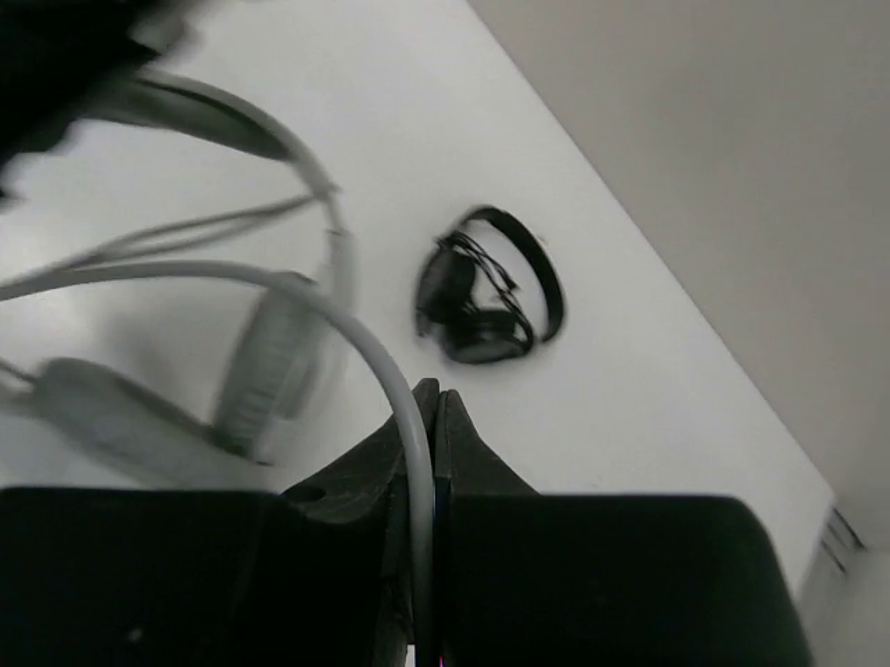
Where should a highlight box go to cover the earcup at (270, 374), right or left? left
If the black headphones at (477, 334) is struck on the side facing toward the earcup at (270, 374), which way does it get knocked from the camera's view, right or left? right
